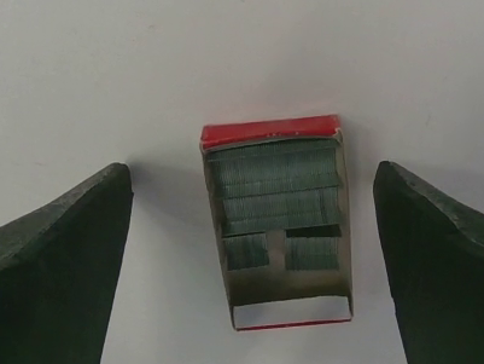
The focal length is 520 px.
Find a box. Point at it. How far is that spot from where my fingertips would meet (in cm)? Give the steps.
Where the fingertips would meet: at (251, 174), depth ≈ 14.9 cm
Box: at (273, 161), depth ≈ 14.1 cm
Ahead = object depth − fingertip depth = 14.1 − 14.9 = -0.8 cm
Right of the fingertips ≈ 0.6 cm
Down from the fingertips ≈ -0.4 cm
Total distance = √(ahead² + right² + down²) = √((-0.8)² + 0.6² + (-0.4)²) = 1.1 cm
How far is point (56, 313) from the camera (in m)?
0.092
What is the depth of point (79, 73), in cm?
13.7
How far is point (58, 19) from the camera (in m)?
0.132
